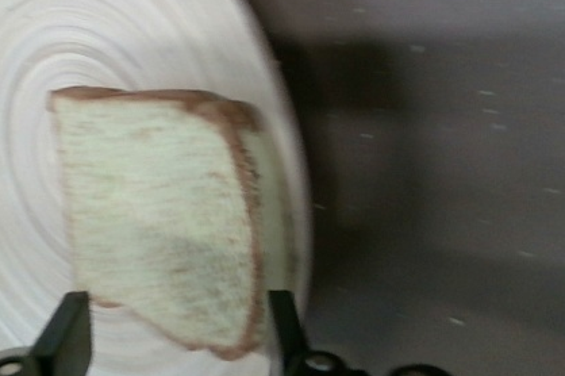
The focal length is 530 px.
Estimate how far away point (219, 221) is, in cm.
20.3
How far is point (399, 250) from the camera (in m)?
0.214
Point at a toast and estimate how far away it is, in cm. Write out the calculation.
Position in the image: (161, 219)
Edge pixels: (157, 91), (195, 349)
Apparent size = sqrt((195 - 157)^2 + (349 - 91)^2) = 261 px
Physical size: about 11.1 cm
Depth = focal length * physical size / apparent size = 530 * 11.1 / 261 = 22.5 cm
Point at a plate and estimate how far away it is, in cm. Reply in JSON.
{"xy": [6, 56], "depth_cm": 30.6}
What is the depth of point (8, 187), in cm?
33.1
